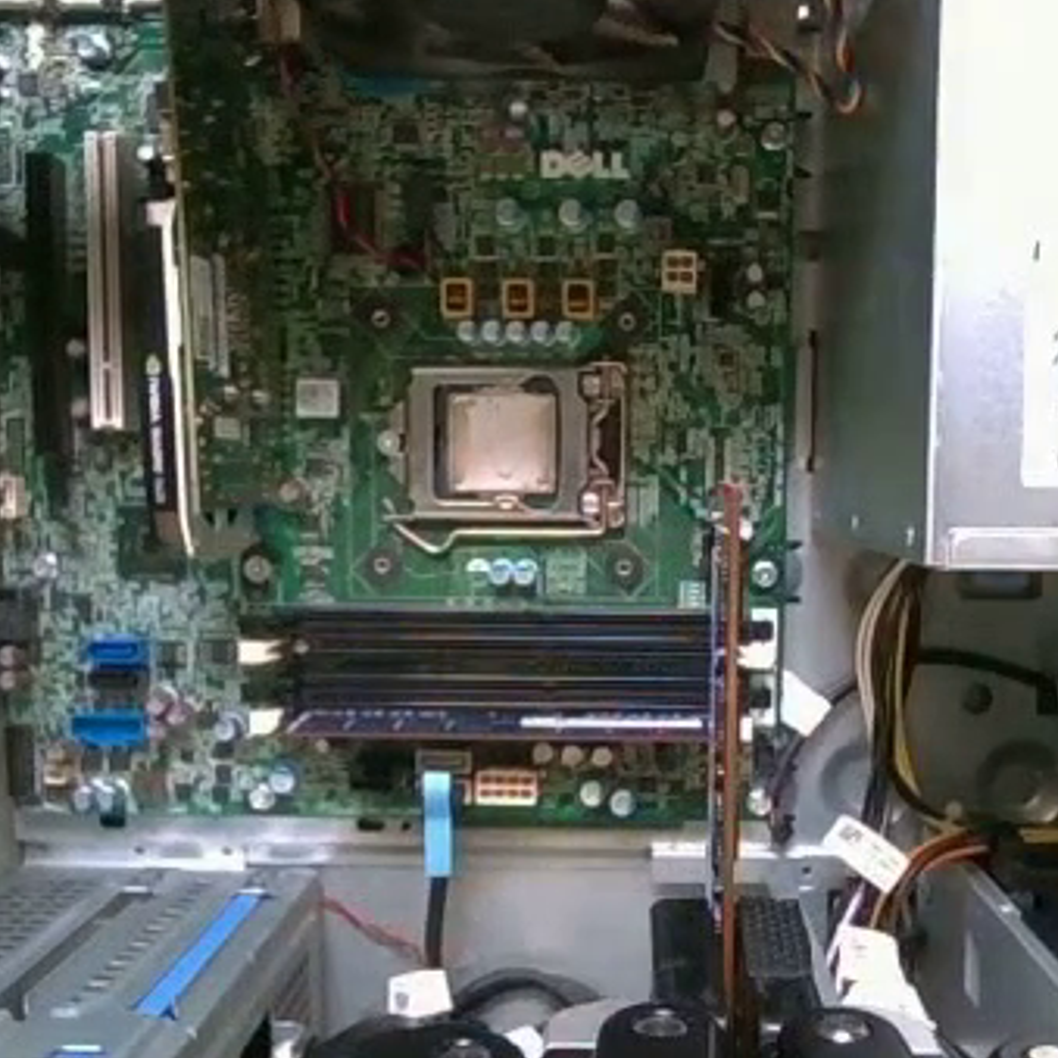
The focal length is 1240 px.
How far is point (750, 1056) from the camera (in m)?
0.134
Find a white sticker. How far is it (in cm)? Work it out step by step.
Pixel: (869, 853)
Endpoints: (831, 828), (899, 876)
Apparent size = √((899 - 831)² + (876 - 828)²) = 83 px
Real size ≈ 2.4 cm
Depth = focal length × real size / apparent size = 1240 × 2.4 / 83 = 35.9 cm
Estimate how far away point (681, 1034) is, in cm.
11.9
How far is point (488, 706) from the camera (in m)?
0.382
